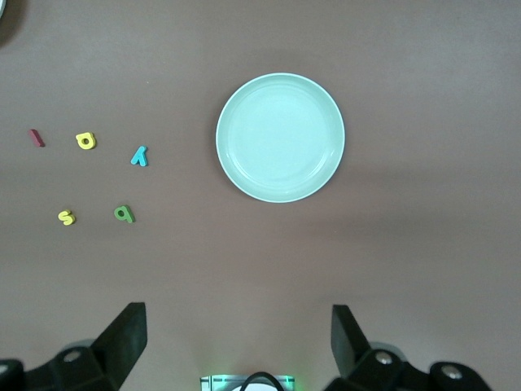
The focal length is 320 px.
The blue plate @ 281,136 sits 50.4cm from the camera.
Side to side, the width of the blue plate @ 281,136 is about 19.8cm.
